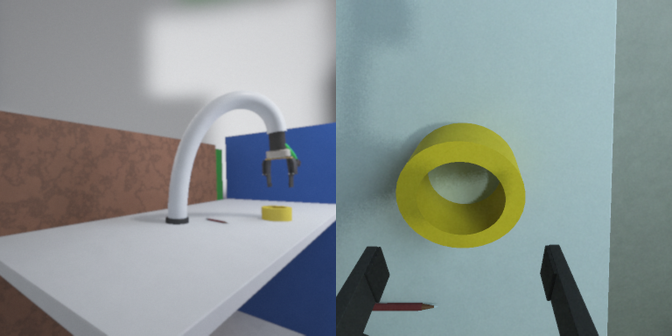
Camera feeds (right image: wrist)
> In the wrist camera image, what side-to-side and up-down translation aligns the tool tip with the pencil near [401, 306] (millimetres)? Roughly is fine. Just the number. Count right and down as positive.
[-107, 236]
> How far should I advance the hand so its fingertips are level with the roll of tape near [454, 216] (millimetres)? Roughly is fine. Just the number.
99
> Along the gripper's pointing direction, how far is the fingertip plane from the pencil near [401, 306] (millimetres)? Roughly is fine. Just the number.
108
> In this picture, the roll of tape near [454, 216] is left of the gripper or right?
left
